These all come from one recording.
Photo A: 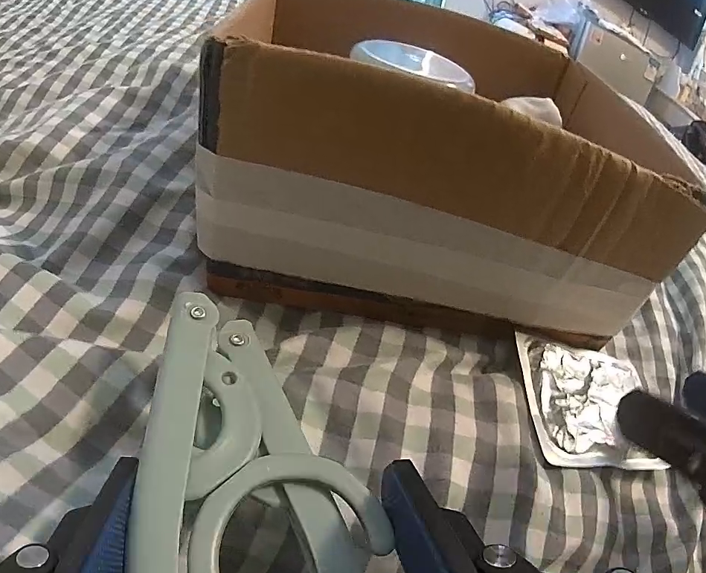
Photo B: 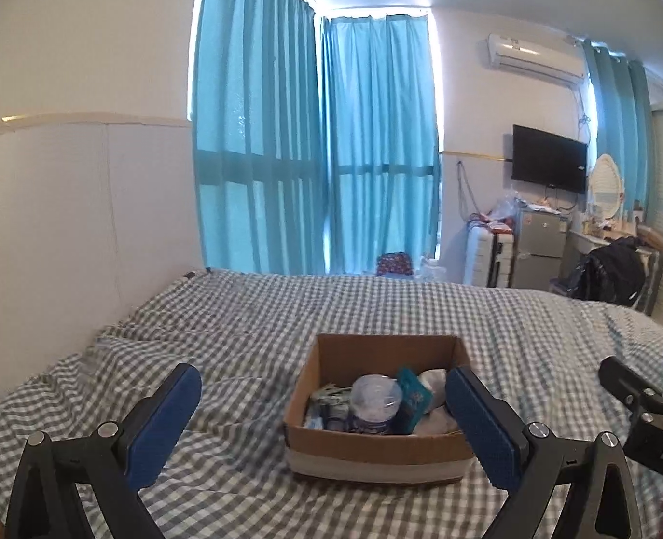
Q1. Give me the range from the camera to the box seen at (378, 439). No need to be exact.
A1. Around 24 centimetres.

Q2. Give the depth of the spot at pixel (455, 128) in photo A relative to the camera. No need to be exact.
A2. Around 13 centimetres.

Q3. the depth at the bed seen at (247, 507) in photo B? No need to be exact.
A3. Around 23 centimetres.

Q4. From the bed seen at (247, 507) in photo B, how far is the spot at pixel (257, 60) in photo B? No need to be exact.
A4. Around 157 centimetres.

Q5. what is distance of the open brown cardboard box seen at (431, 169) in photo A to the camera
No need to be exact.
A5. Around 14 centimetres.

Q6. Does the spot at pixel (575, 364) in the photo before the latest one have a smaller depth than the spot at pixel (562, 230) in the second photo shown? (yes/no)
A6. Yes.

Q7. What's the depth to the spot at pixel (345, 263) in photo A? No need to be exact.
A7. Around 17 centimetres.

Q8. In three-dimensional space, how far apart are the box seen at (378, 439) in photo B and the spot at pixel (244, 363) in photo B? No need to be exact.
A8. Around 31 centimetres.

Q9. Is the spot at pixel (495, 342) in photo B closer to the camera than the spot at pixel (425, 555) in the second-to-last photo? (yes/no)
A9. No.

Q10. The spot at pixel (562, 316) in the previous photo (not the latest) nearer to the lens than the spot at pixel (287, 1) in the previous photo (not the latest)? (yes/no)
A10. Yes.

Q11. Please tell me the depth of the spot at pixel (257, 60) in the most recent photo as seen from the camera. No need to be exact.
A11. Around 114 centimetres.

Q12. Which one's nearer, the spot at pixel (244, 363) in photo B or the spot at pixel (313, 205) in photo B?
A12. The spot at pixel (244, 363) in photo B.

